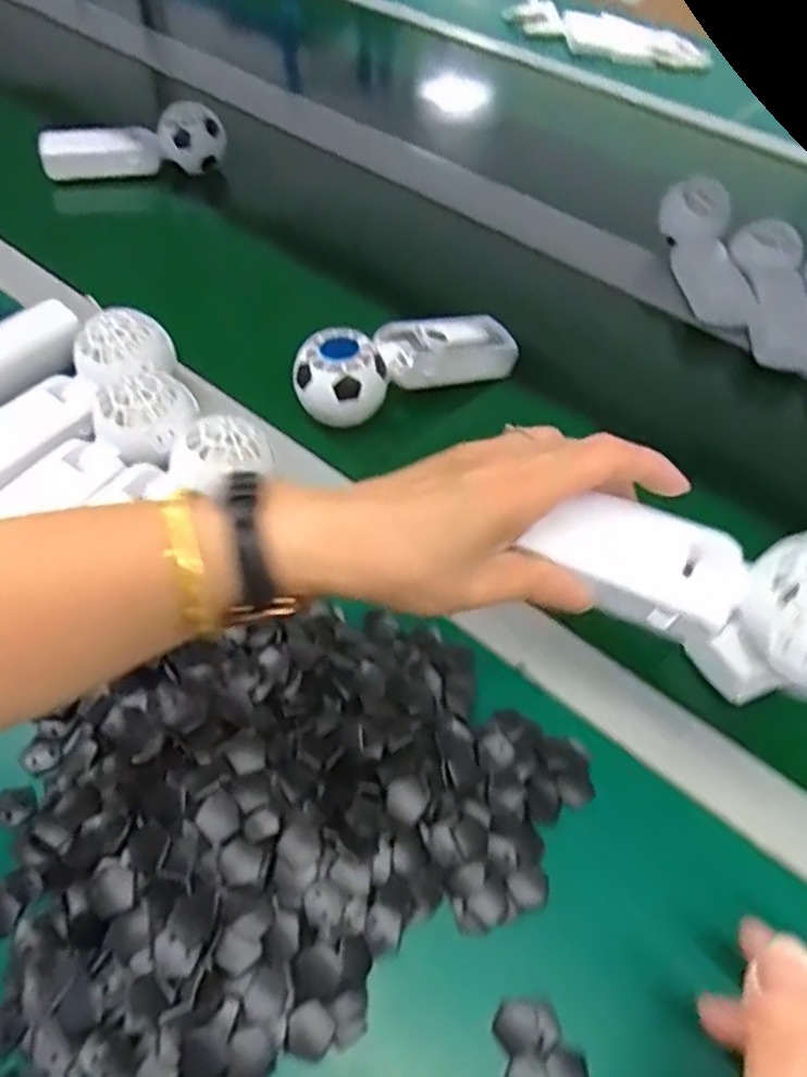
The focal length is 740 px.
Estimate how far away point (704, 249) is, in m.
0.65
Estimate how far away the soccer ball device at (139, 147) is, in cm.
72.3
